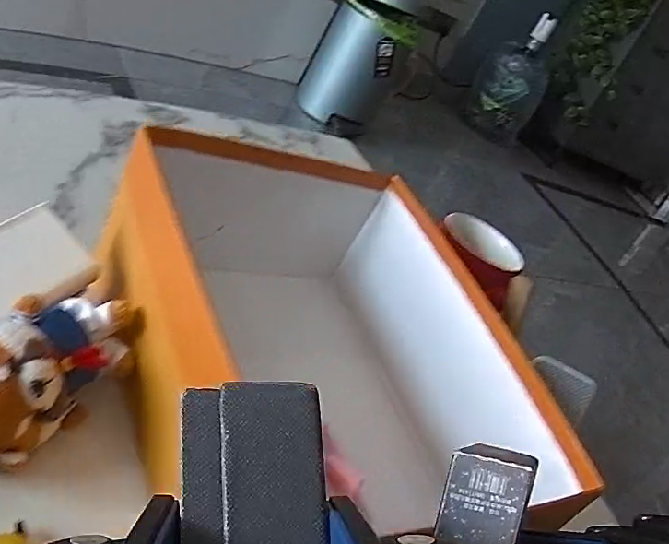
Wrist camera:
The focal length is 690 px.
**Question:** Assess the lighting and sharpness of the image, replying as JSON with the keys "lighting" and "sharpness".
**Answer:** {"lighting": "moderate indoor light, with the inside of the box partly shaded", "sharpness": "somewhat soft, with little fine detail"}

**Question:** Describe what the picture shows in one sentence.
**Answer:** A large open orange box with a white interior sits on a marbled white surface beside a brown and white plush toy, with a red mug nearby, a silver bin in the background, and dark gripper parts at the bottom edge.

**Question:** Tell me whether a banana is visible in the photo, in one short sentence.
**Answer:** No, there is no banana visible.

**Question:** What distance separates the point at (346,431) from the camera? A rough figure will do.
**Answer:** About 0.5 m from the camera.

